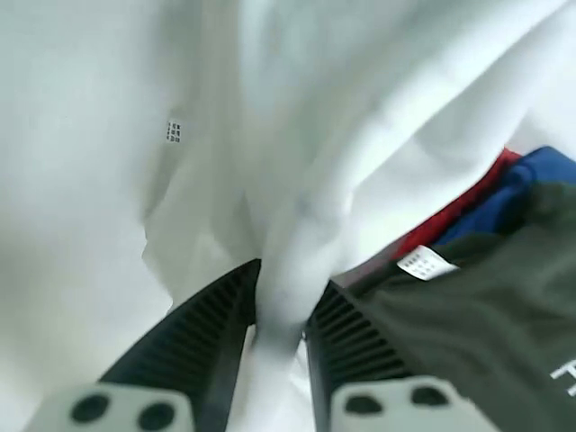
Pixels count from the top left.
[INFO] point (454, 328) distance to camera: 6.9 inches
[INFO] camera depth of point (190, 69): 7.9 inches
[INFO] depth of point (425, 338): 7.0 inches
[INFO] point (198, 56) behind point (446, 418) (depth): 4.9 inches
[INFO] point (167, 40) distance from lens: 7.7 inches
